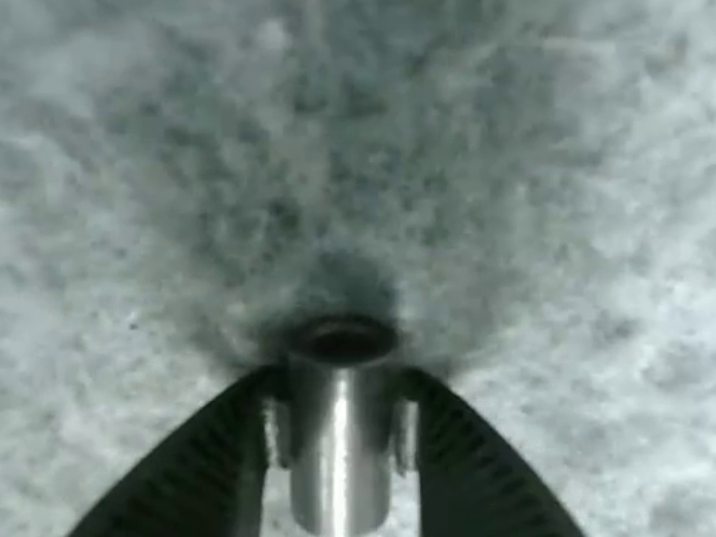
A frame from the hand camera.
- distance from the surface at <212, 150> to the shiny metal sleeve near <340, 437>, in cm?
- Approximately 5.2 cm.
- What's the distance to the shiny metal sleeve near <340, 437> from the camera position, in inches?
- Approximately 4.4 in.
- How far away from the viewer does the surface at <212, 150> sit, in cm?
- About 11.2 cm from the camera.
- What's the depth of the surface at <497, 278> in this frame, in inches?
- The depth is 4.8 in.
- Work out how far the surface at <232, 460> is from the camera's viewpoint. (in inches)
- Close to 3.9 in.
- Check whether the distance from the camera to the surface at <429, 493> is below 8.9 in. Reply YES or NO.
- YES
